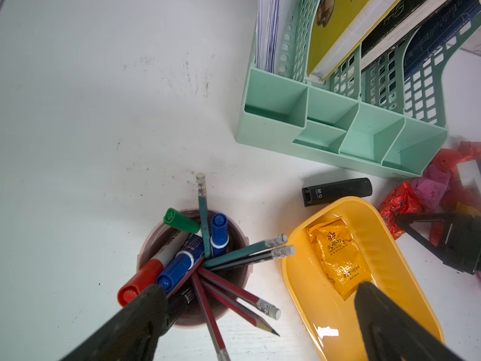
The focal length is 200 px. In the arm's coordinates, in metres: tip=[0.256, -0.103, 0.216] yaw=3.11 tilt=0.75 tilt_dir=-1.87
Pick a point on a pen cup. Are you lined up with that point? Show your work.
Pen cup: at (192, 319)
Going straight down, the gripper lands at: (237, 264)
Error right in the image ≈ -0.037 m
Error up in the image ≈ -0.041 m
Image right, in the arm's axes = (cos(yaw), sin(yaw)) = (cos(3.11), sin(3.11)) = (-1.000, 0.032)
Image up, in the arm's axes = (-sin(yaw), cos(yaw)) = (-0.032, -1.000)
Move = error right · image right + error up · image up = -0.037 · (-1.000, 0.032) + (-0.041) · (-0.032, -1.000) = (0.038, 0.040) m
Target = tip + move = (0.256, -0.103) + (0.038, 0.040) = (0.294, -0.063) m
Distance to move = √(0.038² + 0.040²) = 0.055 m
Lined up (within 0.02 m)? 0.055 ≥ 0.02, so no
